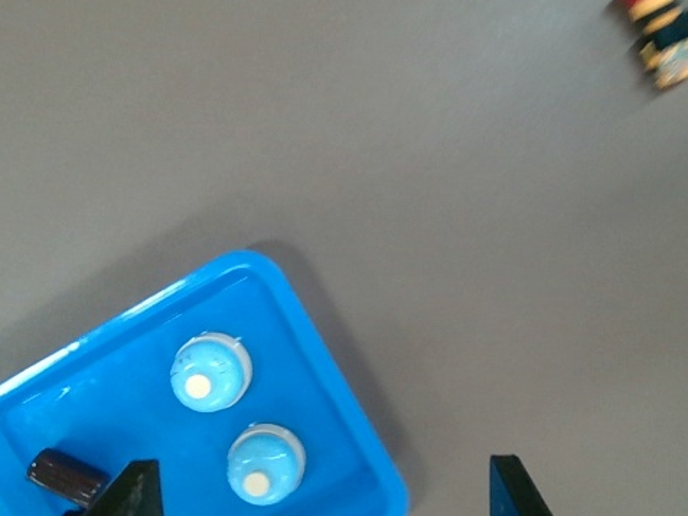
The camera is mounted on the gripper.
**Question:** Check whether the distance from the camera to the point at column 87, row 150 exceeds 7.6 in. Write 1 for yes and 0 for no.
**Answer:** 1

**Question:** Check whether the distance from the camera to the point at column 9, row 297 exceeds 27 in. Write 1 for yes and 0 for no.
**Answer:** 0

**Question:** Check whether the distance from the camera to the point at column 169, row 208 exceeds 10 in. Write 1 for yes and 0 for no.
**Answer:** 1

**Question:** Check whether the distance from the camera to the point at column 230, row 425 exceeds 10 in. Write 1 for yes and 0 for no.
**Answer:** 1

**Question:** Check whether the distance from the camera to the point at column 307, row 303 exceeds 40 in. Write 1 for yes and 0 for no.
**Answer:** 0

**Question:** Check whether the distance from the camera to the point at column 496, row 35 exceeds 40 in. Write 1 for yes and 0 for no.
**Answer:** 0

